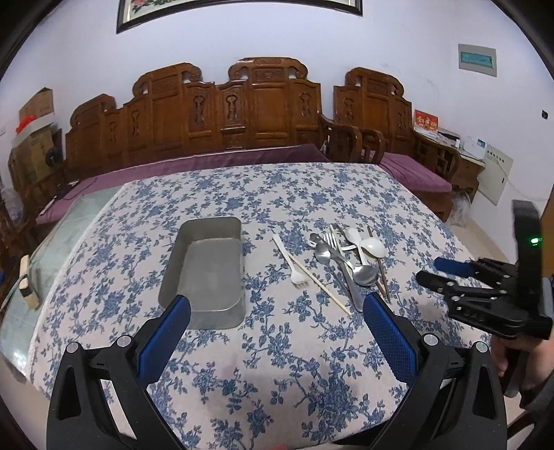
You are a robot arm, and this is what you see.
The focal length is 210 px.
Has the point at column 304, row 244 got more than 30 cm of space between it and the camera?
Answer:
Yes
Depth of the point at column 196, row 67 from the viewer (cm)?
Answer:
99.9 cm
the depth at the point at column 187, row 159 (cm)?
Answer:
117.9 cm
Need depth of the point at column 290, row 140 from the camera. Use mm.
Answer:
1306 mm
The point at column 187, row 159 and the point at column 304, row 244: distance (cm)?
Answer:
108.2 cm
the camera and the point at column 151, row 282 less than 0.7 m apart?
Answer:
Yes
